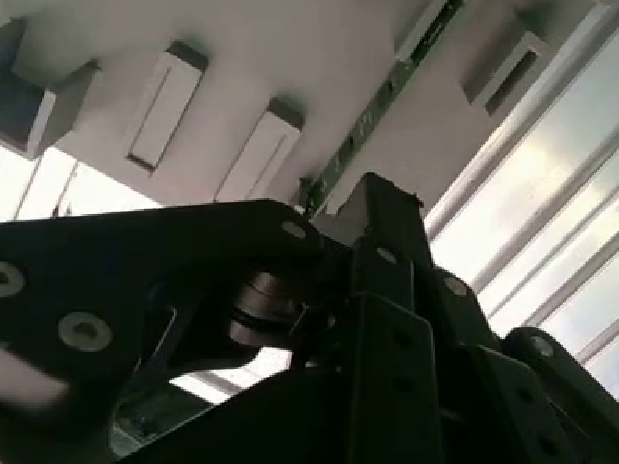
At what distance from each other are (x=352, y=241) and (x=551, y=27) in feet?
0.53

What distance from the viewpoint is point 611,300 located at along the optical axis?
0.32 m

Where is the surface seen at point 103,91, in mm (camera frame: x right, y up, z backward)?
(-89, 61, -276)

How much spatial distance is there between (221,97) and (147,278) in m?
0.19

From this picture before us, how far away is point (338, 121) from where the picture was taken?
0.27 m

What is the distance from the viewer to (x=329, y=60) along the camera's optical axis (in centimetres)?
26.0

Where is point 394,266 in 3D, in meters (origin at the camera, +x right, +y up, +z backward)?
(0.017, -0.007, -0.124)

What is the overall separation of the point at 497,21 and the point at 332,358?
19.4 cm

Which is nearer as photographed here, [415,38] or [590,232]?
[415,38]

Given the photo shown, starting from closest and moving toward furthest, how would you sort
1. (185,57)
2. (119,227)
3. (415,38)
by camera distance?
(119,227)
(415,38)
(185,57)

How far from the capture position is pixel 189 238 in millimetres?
102

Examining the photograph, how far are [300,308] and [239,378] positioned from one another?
0.26 meters

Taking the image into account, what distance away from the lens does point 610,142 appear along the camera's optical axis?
27.3 cm

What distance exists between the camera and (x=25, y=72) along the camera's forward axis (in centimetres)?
27.7

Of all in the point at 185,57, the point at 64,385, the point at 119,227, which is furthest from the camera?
the point at 185,57

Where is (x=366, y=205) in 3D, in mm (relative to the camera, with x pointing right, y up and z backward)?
(14, 6, -148)

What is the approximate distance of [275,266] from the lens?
0.363 feet

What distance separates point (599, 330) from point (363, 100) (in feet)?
0.60

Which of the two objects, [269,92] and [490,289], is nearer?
[269,92]

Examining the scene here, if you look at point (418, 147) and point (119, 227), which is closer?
point (119, 227)

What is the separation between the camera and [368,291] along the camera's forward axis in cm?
10.9

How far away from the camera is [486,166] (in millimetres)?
285

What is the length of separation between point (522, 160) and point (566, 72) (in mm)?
43
